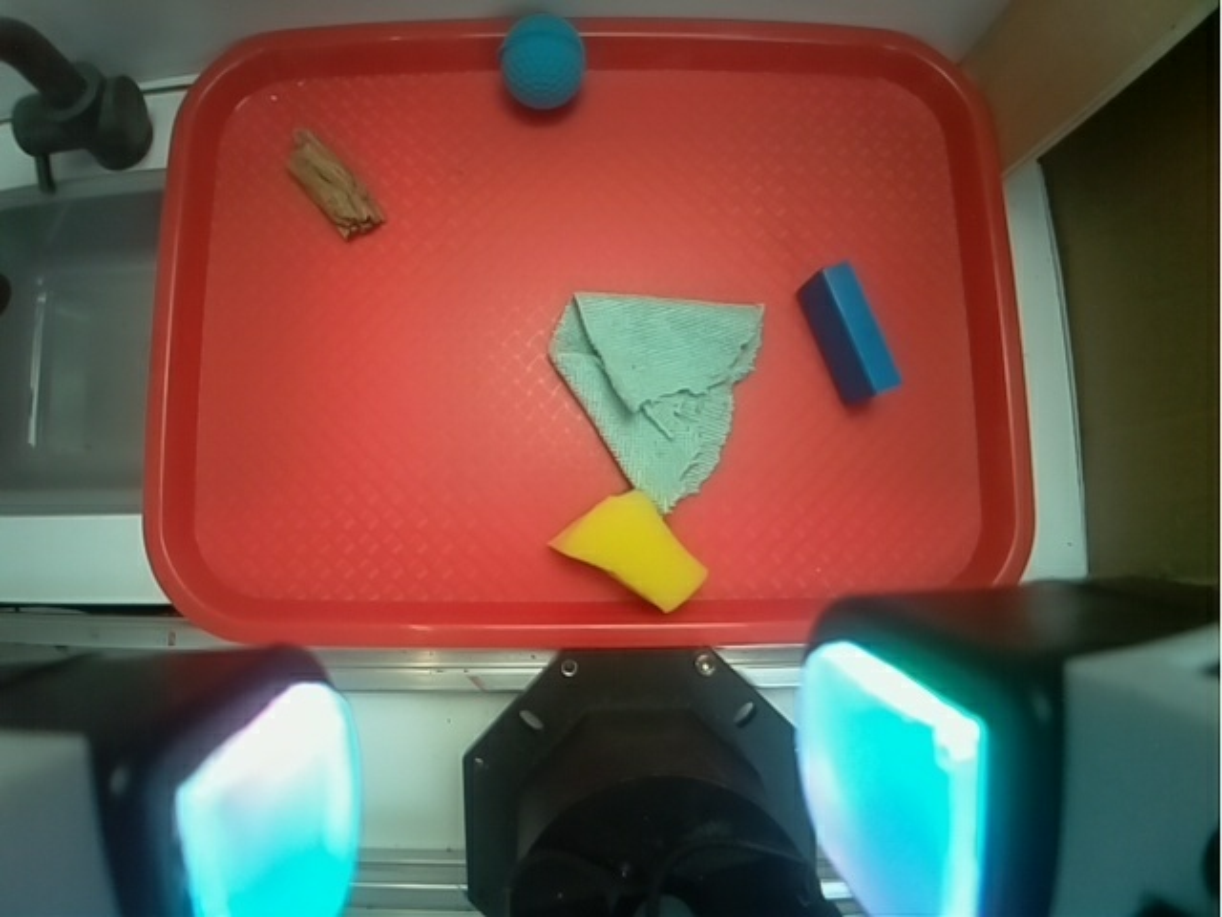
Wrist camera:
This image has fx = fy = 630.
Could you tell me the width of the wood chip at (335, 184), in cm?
2.4 centimeters
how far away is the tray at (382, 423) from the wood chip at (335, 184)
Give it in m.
0.116 meters
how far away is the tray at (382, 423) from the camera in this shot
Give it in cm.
29.0 centimeters
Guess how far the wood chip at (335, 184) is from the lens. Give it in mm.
291 millimeters
